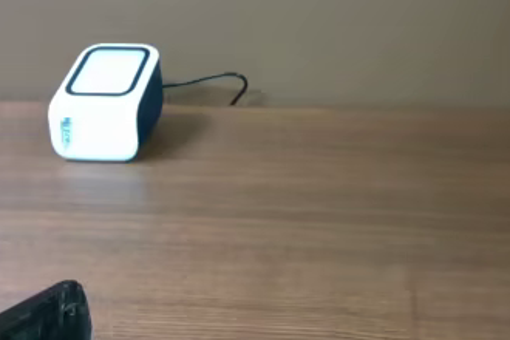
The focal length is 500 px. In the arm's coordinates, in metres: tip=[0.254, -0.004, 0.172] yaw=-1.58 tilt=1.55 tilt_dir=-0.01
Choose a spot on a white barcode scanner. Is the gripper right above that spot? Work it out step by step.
White barcode scanner: pixel (104, 115)
Going straight down, the gripper lands: below the image
Gap right in the image ≈ -0.217 m
Gap up in the image ≈ 0.367 m
Image right, in the arm's axes = (cos(yaw), sin(yaw)) = (cos(-1.58), sin(-1.58)) = (-0.009, -1.000)
Image up, in the arm's axes = (-sin(yaw), cos(yaw)) = (1.000, -0.009)
Move = gap right × image right + gap up × image up = -0.217 × (-0.009, -1.000) + 0.367 × (1.000, -0.009) = (0.369, 0.214) m
New position = tip + move = (0.254, -0.004) + (0.369, 0.214) = (0.623, 0.210) m
Distance to move = √(0.369² + 0.214²) = 0.427 m
Lined up (within 0.02 m)? 0.427 ≥ 0.02, so no
